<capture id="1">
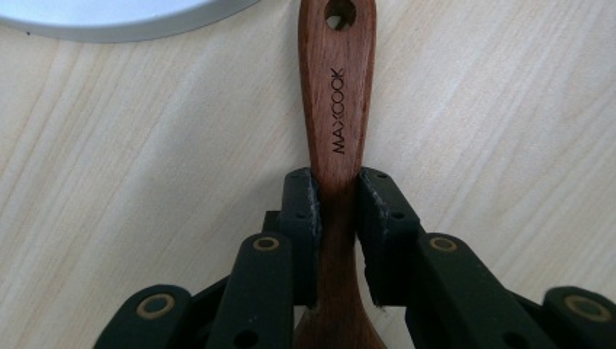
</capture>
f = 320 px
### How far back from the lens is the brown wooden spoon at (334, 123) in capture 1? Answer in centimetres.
From where the picture was taken, the brown wooden spoon at (334, 123) in capture 1 is about 8.6 centimeters away.

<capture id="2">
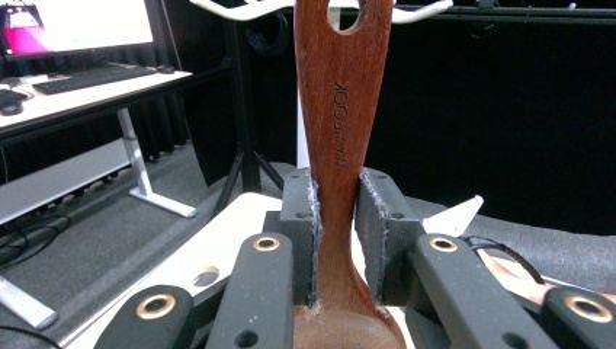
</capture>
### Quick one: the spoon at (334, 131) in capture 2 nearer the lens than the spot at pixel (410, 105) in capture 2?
Yes

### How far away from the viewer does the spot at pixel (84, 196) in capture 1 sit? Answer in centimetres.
The depth of the spot at pixel (84, 196) in capture 1 is 11.2 centimeters.

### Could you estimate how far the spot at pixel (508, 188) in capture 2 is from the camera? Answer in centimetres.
The distance from the camera to the spot at pixel (508, 188) in capture 2 comes out to 127.9 centimeters.

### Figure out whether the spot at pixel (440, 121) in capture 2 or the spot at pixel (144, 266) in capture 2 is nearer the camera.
In the comparison between the spot at pixel (144, 266) in capture 2 and the spot at pixel (440, 121) in capture 2, the closer to the camera is the spot at pixel (440, 121) in capture 2.

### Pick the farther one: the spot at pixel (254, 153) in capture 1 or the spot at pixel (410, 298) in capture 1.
Between the spot at pixel (254, 153) in capture 1 and the spot at pixel (410, 298) in capture 1, the object deeper in the scene is the spot at pixel (254, 153) in capture 1.

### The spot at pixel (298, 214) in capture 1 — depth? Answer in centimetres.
The spot at pixel (298, 214) in capture 1 is at a depth of 7.4 centimeters.

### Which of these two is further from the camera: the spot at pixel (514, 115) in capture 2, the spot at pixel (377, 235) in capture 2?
Of the spot at pixel (514, 115) in capture 2 and the spot at pixel (377, 235) in capture 2, the one farther from the camera is the spot at pixel (514, 115) in capture 2.

